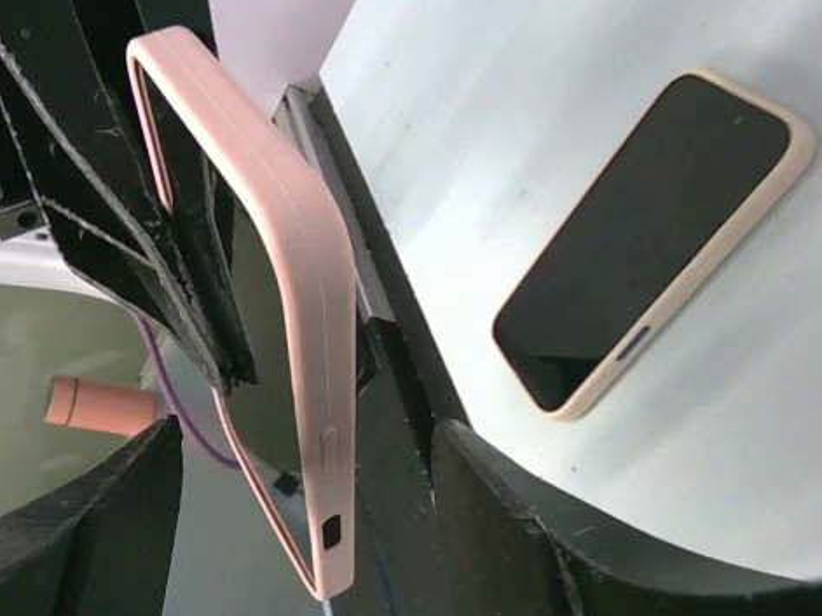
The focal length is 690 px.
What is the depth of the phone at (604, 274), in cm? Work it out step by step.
True size: about 14.6 cm
Edges: (516, 374), (760, 100)
Size in the image = sqrt((760 - 516)^2 + (374 - 100)^2) = 367 px
Distance = focal length * true size / size in the image = 690 * 14.6 / 367 = 27.4 cm
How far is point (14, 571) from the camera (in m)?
0.07
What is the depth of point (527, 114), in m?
0.38
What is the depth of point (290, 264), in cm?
10.0
